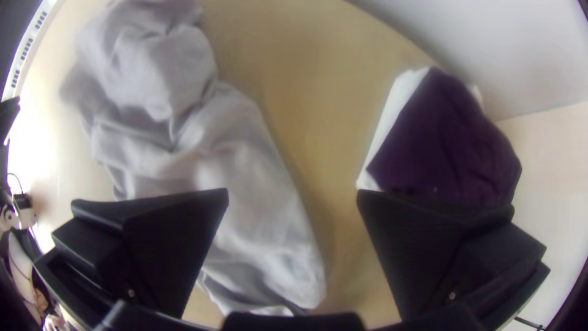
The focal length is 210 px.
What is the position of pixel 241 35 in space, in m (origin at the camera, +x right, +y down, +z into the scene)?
(-0.072, -0.143, 0.255)

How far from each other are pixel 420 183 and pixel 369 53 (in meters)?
0.196

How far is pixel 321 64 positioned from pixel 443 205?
24.6cm

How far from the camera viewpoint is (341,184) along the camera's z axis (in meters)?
0.257

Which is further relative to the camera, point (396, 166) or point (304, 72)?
point (304, 72)

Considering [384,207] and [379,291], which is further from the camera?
[379,291]

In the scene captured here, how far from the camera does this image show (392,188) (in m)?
0.224

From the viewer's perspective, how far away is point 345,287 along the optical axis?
245 millimetres

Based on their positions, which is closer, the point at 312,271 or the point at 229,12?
the point at 312,271

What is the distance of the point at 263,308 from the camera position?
213mm

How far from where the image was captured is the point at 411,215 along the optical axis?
0.061 metres

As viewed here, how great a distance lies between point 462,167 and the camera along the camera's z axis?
0.664 ft

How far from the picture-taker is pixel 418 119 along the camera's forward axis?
22.4 cm

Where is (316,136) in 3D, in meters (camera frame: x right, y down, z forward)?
(0.027, -0.005, 0.257)

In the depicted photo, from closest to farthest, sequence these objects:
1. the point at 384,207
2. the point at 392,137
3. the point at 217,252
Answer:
the point at 384,207 < the point at 217,252 < the point at 392,137

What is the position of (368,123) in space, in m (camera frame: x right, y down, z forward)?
(0.098, -0.023, 0.269)

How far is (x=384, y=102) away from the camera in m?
0.276

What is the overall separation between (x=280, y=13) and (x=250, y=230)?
0.287m

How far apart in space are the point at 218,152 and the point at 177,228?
16.6 cm

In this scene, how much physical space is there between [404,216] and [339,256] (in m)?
0.225

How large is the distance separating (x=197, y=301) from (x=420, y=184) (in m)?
0.334

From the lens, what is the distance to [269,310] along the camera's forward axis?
214 mm

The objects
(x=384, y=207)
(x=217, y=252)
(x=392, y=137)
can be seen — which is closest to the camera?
(x=384, y=207)
